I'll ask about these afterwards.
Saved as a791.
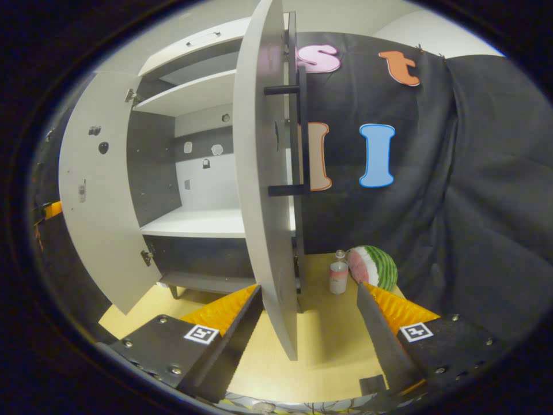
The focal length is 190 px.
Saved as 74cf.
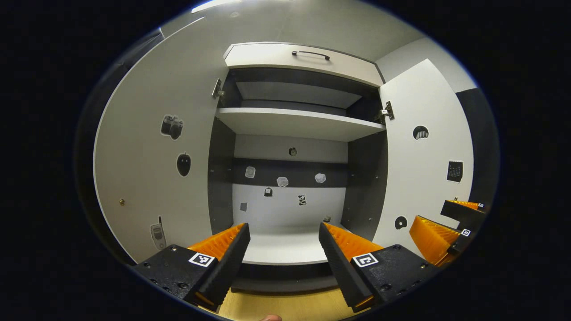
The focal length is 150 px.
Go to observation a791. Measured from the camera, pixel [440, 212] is 22 inches away.
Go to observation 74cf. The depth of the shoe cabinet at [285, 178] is 22 inches.
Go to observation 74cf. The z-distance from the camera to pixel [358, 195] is 19 inches.
